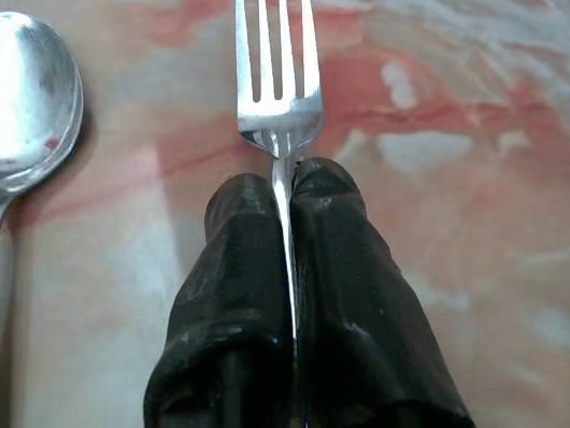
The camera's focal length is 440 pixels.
- Looking at this photo, what's the depth of the fork at [281, 113]? Answer in cm.
- roughly 13.2 centimetres
- Find the distance between point [53, 261] and the camera. Answer in cm.
- roughly 11.4 centimetres
- Is it the case that point [58, 372] is closer to the camera than point [421, 219]? Yes or no?
- yes
- Please report the distance between the lens and point [145, 321]. Answer in cm.
- roughly 11.0 centimetres
- Tell me the distance between the camera and point [6, 80]. Answer in cm.
- roughly 12.7 centimetres
- Distance from camera: which is greater, point [4, 125] or point [3, 354]?
- point [4, 125]
- If you measured straight from the fork at [281, 113] to point [6, 80] with a ruler, what would you get? Answer in cm.
- roughly 8.3 centimetres
